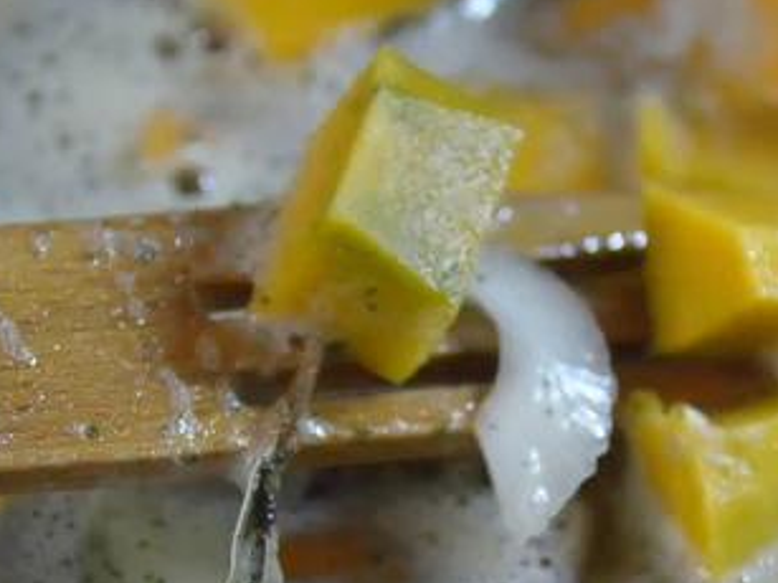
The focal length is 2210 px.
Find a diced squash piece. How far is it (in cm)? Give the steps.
Location: (389, 216)
Edges: (340, 340), (439, 79)
Size in the image = sqrt((439 - 340)^2 + (340 - 79)^2) = 279 px
True size ≈ 3.6 cm
Depth = focal length * true size / size in the image = 2210 * 3.6 / 279 = 28.5 cm
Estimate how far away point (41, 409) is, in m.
0.294
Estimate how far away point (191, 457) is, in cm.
29.7
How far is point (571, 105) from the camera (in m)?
0.378
